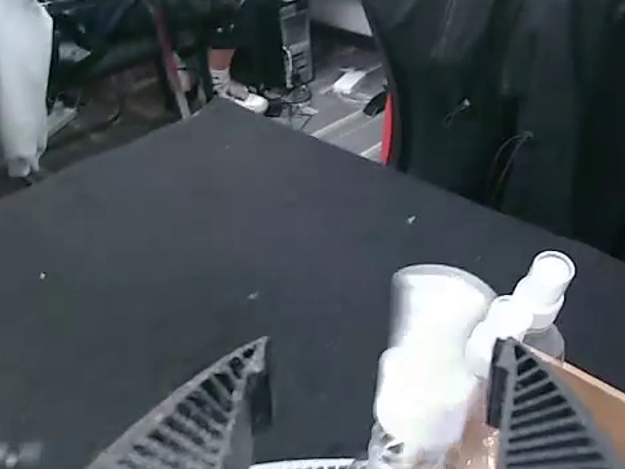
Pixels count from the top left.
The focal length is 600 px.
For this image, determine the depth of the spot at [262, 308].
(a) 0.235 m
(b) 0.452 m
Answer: b
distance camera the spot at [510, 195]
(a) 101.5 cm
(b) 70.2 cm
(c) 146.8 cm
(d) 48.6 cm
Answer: b
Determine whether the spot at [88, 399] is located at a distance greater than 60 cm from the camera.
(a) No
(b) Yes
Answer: a
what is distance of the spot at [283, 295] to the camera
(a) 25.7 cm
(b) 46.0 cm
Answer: b
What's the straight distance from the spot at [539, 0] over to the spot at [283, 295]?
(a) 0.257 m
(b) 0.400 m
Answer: b
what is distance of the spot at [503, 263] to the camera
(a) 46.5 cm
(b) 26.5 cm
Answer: a
